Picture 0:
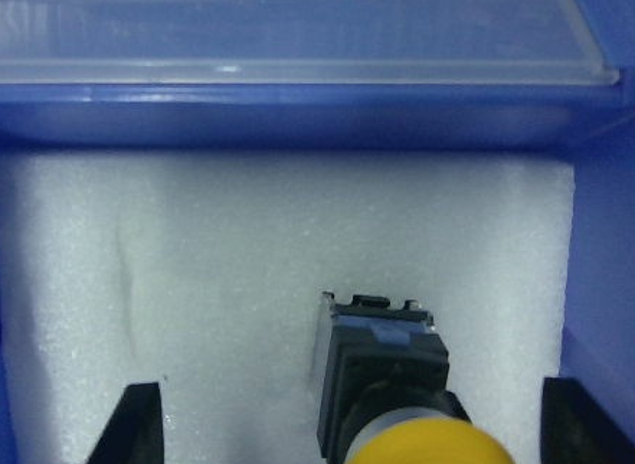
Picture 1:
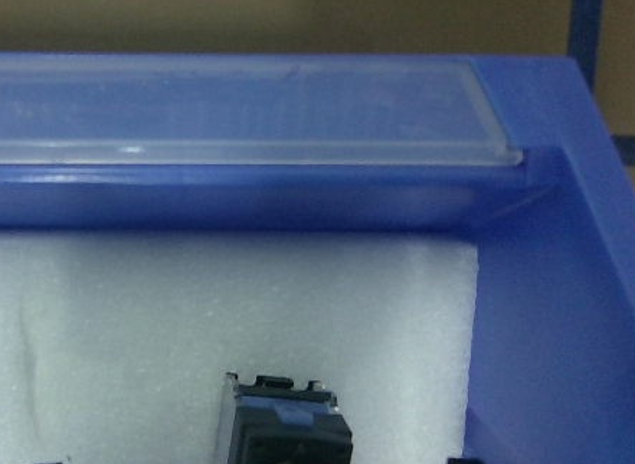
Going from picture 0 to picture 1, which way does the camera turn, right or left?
right
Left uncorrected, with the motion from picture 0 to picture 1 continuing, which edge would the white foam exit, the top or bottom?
bottom
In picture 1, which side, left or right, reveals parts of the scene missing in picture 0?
right
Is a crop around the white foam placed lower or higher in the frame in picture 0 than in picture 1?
higher
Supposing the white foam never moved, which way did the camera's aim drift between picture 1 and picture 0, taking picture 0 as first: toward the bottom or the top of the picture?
the top
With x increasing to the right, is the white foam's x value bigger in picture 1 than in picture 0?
no
